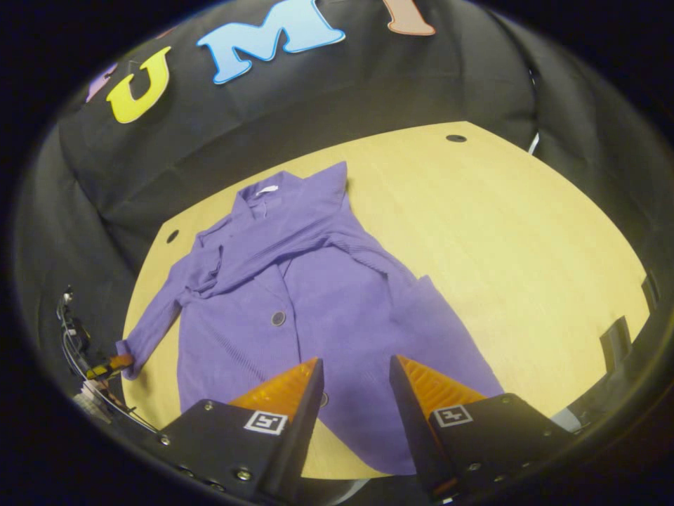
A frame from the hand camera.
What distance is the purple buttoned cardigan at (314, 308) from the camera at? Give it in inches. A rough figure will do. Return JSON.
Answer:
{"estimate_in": 10}
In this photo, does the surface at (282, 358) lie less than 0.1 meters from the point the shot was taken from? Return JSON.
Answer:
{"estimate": false}
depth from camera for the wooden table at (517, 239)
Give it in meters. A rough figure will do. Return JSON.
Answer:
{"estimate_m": 0.23}
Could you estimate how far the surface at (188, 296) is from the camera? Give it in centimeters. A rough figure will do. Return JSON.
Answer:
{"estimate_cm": 32}
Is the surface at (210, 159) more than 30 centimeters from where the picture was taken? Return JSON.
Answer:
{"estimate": true}
